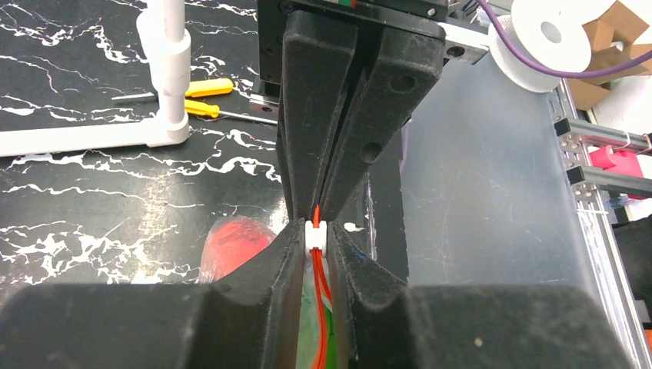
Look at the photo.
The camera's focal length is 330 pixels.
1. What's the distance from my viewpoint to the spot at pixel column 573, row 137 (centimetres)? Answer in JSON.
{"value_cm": 67.8}
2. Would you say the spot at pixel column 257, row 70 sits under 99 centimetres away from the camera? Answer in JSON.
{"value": true}
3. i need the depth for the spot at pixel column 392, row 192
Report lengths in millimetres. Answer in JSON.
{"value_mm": 499}
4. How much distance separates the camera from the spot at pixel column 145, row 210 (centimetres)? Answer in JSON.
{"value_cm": 38.0}
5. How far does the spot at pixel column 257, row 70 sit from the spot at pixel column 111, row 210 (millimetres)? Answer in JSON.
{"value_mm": 274}
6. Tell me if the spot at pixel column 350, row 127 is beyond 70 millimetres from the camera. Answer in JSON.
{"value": true}
